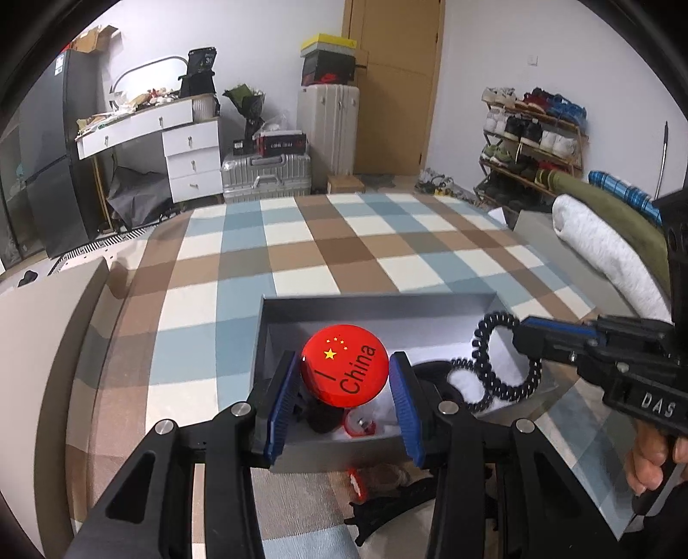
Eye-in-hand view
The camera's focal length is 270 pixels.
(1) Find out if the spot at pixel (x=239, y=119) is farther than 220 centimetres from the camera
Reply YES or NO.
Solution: NO
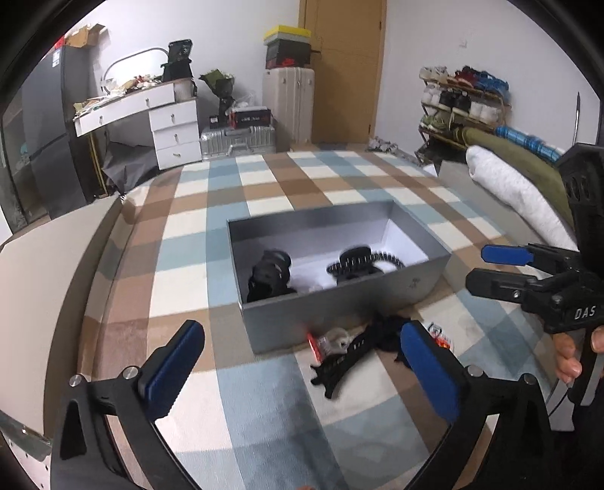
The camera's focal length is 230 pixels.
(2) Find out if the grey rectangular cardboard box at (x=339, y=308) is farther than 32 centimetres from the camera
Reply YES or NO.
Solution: NO
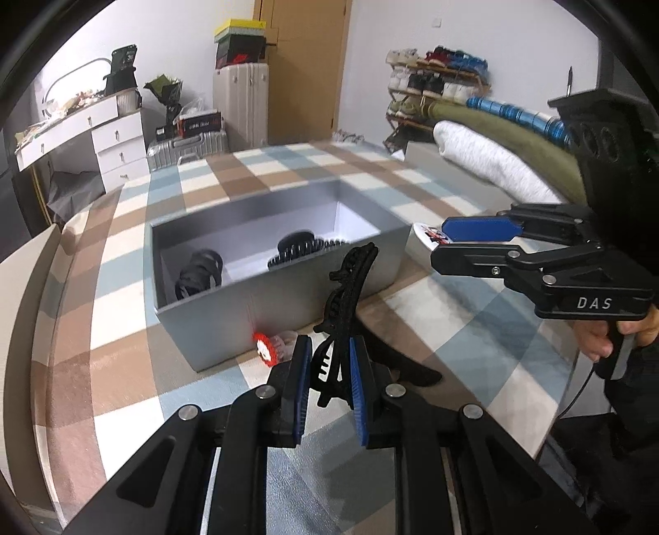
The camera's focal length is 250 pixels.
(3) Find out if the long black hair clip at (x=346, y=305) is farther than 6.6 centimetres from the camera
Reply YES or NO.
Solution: YES
